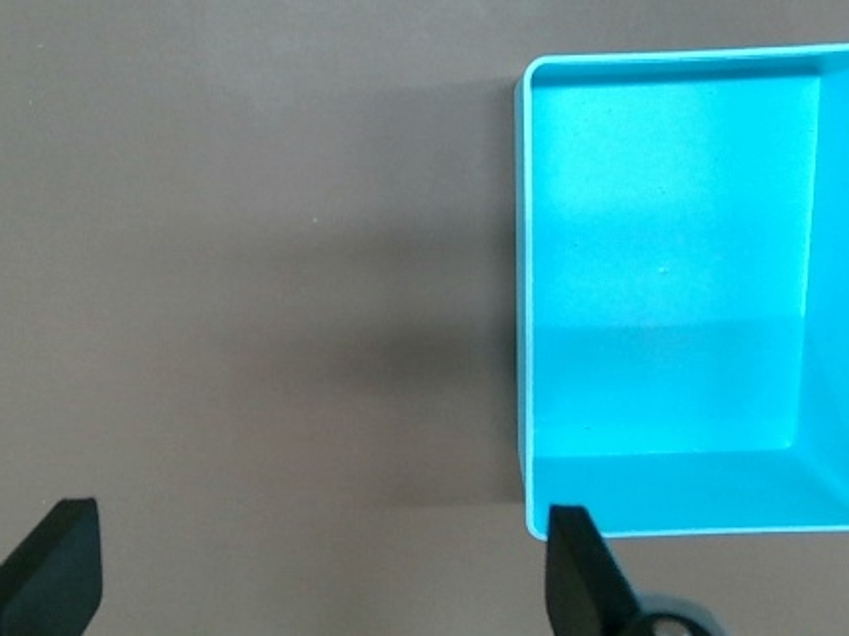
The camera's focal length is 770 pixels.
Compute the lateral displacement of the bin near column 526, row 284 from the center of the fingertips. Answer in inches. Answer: About 4.2 in right, I think.
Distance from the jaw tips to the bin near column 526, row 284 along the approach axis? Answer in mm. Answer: Approximately 323 mm.
